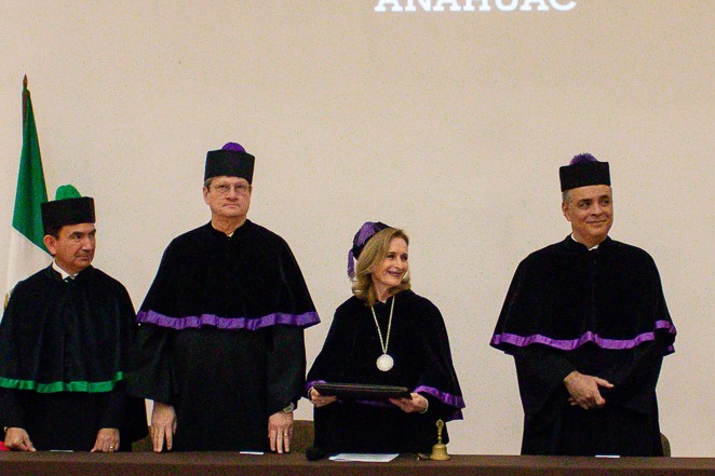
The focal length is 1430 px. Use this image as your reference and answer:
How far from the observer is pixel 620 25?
5.72m

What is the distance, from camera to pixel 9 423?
5.02 metres

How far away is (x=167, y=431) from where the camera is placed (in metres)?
4.92

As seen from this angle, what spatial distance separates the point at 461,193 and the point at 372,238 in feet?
4.05

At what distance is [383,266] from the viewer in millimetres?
4563

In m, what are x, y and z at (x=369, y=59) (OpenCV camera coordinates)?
(0.05, -0.73, 5.88)

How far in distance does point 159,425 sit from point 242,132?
1519 millimetres

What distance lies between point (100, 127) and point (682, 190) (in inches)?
95.3

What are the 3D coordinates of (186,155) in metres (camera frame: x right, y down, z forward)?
(-0.71, -0.34, 6.02)

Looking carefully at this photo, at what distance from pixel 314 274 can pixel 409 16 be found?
113cm

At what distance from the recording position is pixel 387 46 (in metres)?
5.87

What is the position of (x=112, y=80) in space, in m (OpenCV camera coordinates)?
(-1.01, -0.66, 6.05)

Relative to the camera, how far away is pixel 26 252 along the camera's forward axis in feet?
19.8

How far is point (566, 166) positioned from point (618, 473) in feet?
4.10

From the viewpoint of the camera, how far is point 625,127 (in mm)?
5707

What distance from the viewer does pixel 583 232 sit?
484cm

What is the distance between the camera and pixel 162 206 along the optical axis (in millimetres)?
6035

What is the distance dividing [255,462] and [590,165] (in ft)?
4.94
